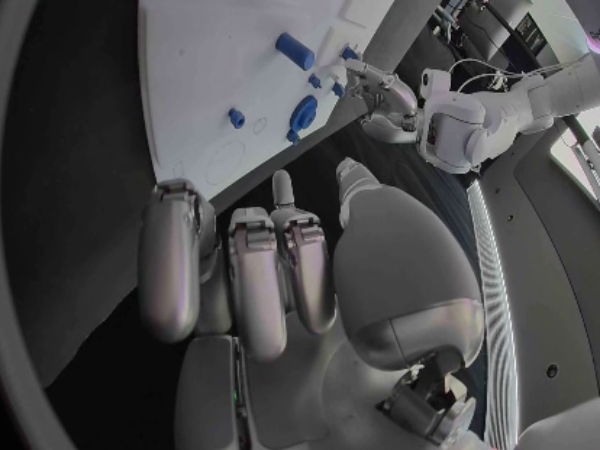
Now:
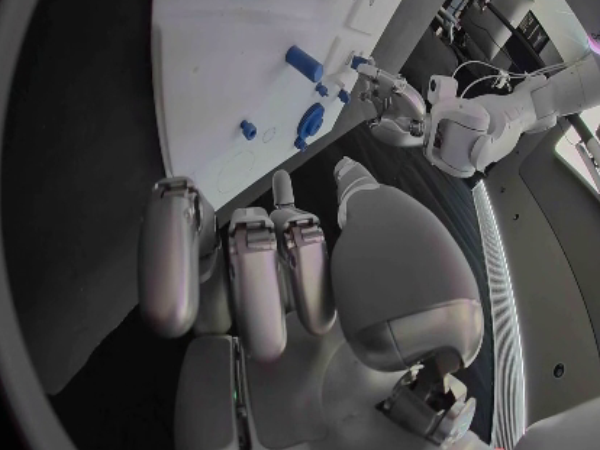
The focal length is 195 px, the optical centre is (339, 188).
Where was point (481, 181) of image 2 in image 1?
[476, 181]
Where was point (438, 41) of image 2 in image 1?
[435, 40]
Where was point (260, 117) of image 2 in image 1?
[249, 107]
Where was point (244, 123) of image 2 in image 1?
[232, 111]
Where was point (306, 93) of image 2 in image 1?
[298, 84]
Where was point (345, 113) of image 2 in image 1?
[340, 108]
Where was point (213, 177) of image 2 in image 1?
[202, 168]
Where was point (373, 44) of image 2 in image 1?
[368, 37]
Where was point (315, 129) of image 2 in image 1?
[308, 122]
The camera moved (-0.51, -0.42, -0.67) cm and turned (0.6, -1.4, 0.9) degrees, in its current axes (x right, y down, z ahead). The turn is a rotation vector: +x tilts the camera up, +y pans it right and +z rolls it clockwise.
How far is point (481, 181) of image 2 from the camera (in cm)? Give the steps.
In image 1: (476, 181)
Lens distortion: too large to triangulate
Depth by eye: about 251.1 cm
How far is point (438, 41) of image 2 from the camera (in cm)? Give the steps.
In image 1: (435, 40)
Lens distortion: too large to triangulate
Depth by eye: about 116.7 cm
